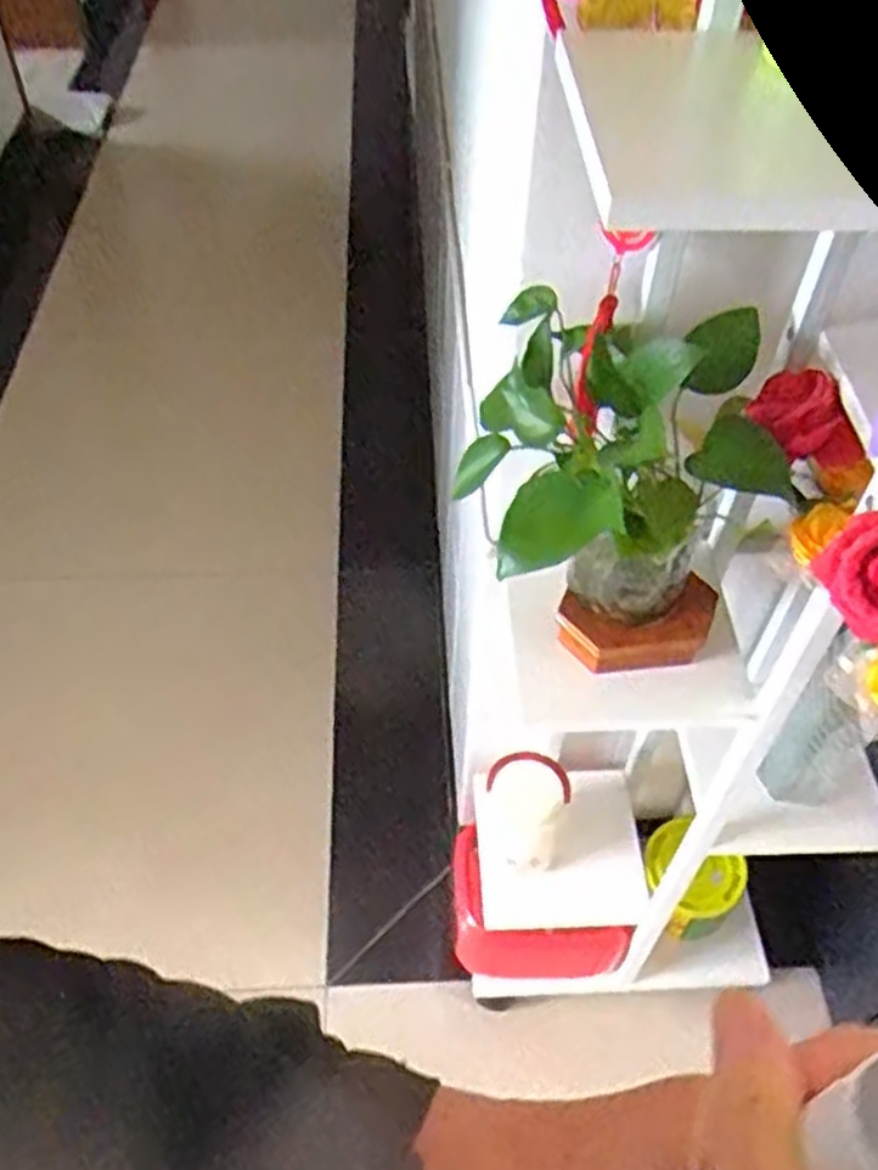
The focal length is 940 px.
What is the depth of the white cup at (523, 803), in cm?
111.0
